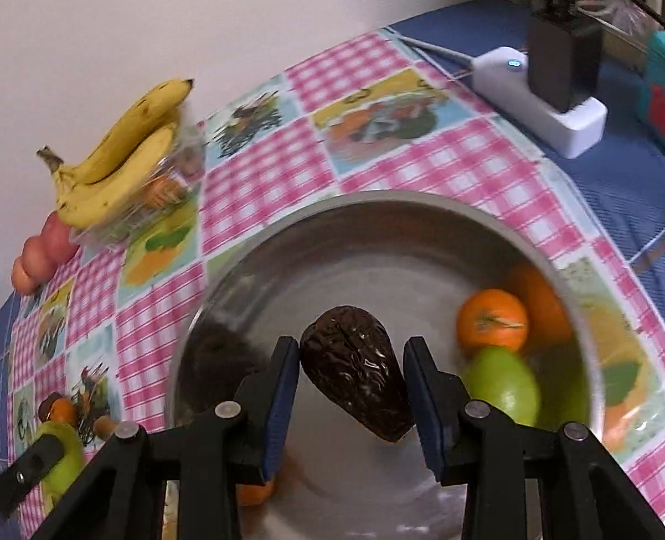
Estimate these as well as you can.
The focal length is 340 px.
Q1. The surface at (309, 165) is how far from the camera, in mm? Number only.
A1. 258

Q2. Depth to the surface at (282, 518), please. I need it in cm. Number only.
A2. 15.6

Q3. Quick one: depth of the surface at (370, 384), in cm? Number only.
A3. 10.4

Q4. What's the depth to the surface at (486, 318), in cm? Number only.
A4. 13.8

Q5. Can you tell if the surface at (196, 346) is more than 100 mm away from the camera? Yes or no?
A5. yes

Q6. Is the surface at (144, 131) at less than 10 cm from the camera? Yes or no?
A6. no

